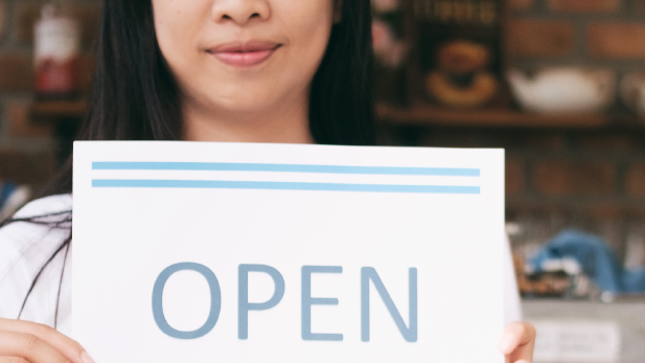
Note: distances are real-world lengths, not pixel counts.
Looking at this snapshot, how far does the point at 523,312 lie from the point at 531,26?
1.37 meters

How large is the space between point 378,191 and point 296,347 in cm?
14

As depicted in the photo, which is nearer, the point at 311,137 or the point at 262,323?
the point at 262,323

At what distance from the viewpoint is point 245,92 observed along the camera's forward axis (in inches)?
41.9

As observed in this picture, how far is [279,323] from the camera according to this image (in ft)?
2.93

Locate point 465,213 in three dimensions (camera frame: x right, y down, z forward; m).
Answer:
(0.12, 0.03, 0.89)

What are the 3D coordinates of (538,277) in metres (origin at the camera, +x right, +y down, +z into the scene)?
(0.49, 0.22, 2.48)

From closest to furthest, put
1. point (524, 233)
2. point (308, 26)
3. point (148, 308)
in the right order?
point (148, 308)
point (308, 26)
point (524, 233)

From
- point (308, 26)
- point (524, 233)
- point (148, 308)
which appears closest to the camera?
point (148, 308)

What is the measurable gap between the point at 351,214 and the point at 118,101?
1.08ft

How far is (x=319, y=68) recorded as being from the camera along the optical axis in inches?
45.8

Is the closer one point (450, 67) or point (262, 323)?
point (262, 323)

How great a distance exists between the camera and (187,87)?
109 cm

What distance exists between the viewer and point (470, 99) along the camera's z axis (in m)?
3.35

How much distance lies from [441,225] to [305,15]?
28cm

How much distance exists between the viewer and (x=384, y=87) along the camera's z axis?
3.36 meters

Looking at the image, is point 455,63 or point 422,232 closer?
point 422,232

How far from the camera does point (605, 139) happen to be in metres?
3.52

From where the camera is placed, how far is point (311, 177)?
895 millimetres

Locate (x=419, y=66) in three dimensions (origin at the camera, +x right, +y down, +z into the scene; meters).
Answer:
(0.30, -0.35, 3.37)

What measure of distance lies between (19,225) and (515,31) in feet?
8.48

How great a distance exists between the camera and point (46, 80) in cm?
317

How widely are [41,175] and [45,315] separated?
7.78 feet
